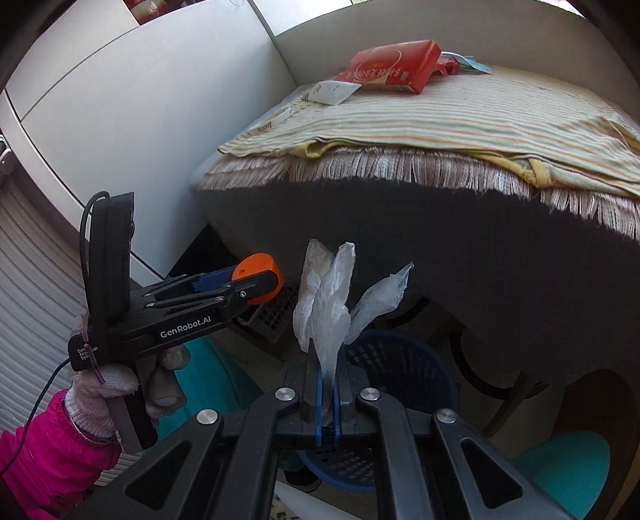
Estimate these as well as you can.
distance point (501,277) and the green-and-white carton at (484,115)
I don't see a green-and-white carton.
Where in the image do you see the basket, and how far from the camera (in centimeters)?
(404,362), 40.6 cm
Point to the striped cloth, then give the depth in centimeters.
(440,115), 15.0 cm
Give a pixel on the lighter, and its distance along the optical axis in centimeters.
I can't see the lighter here.
